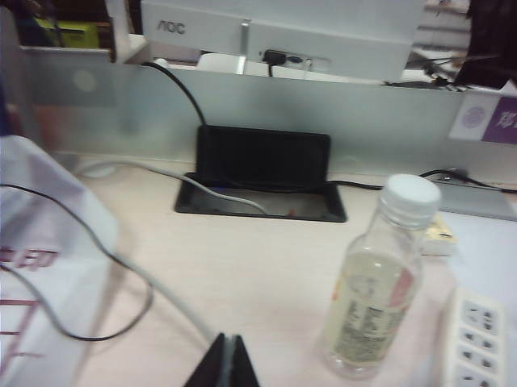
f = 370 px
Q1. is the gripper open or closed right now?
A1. looks closed

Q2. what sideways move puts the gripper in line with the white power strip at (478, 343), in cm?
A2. Right by 21.3 centimeters

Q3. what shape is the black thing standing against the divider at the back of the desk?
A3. rectangular

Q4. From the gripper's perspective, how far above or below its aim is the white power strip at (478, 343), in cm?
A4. Down by 21.8 centimeters

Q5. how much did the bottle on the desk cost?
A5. Can't tell the bottle's price from a photo.

